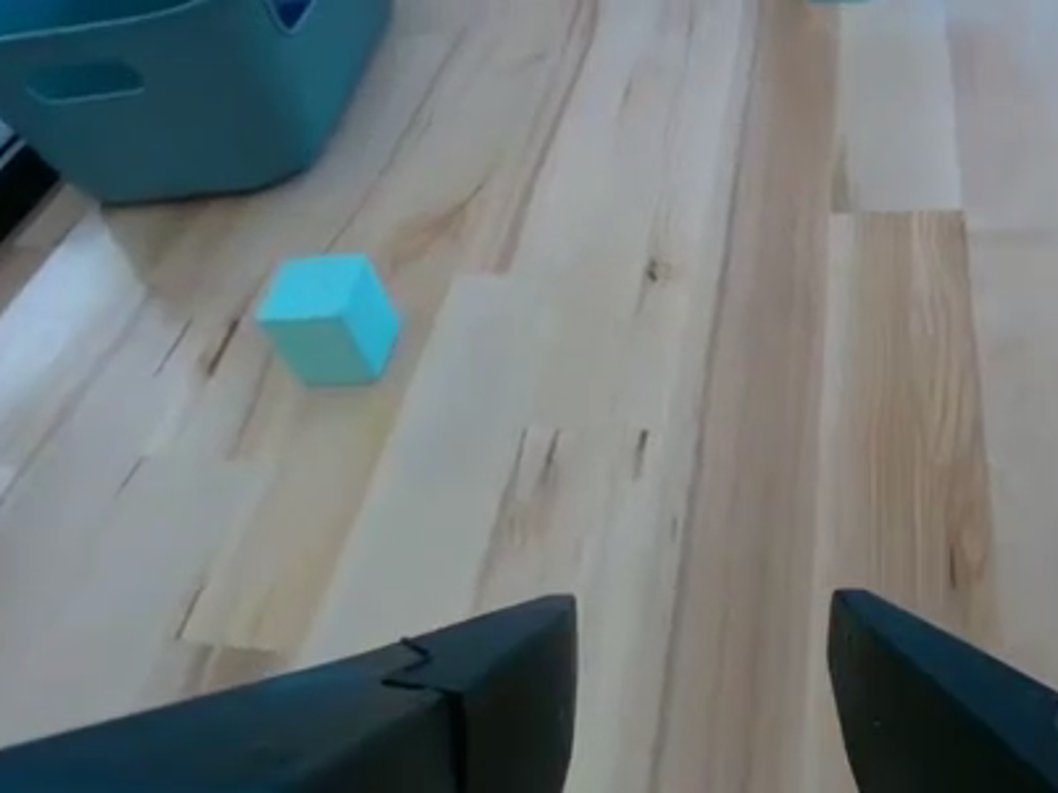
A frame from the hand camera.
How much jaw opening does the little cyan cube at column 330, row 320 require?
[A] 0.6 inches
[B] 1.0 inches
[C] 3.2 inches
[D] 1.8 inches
[D] 1.8 inches
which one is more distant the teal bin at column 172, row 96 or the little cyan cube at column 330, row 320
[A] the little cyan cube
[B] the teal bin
[B] the teal bin
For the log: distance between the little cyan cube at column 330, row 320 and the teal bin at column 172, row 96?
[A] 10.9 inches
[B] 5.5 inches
[B] 5.5 inches
